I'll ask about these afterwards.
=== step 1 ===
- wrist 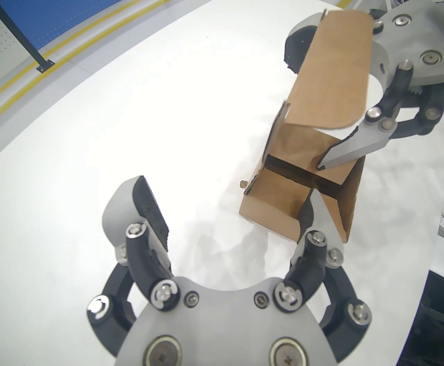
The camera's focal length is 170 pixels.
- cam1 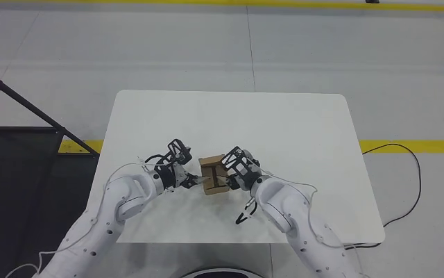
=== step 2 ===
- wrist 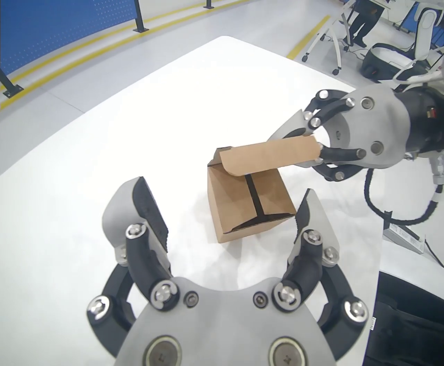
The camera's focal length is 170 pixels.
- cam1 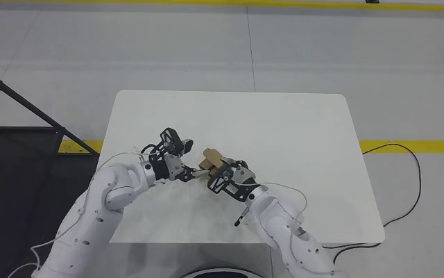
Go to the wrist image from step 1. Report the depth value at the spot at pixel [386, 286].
16.6 cm.
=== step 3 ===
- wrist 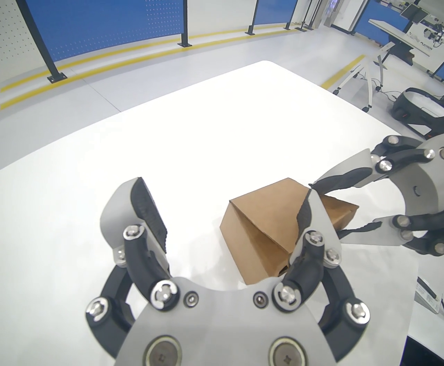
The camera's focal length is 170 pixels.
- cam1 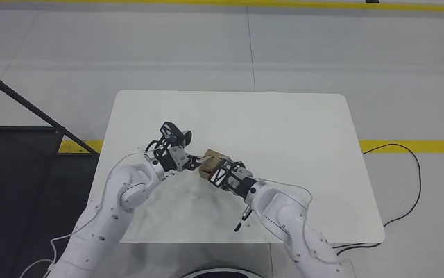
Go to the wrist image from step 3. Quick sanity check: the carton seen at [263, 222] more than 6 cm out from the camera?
Yes.
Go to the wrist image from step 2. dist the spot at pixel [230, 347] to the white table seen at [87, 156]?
34.0 cm.
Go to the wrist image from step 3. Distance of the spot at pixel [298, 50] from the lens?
255.1 cm.
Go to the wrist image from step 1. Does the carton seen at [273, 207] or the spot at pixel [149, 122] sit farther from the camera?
The spot at pixel [149, 122].
